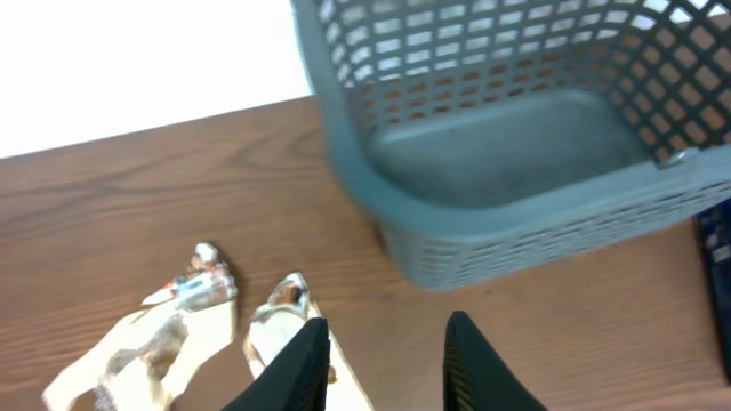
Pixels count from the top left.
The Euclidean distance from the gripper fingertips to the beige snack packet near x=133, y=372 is 15 inches.
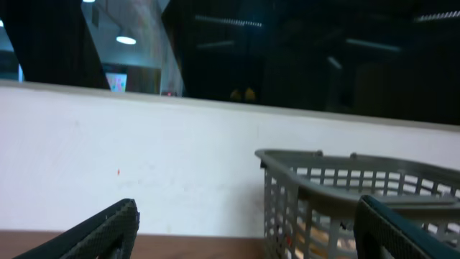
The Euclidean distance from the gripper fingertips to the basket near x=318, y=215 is 9 inches.
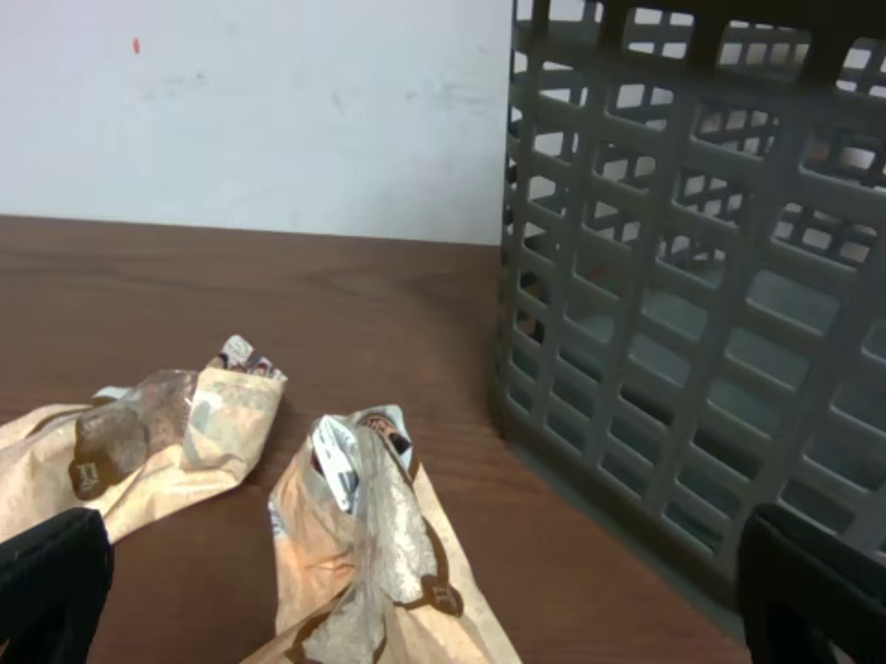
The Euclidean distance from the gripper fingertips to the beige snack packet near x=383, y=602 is 6 inches.
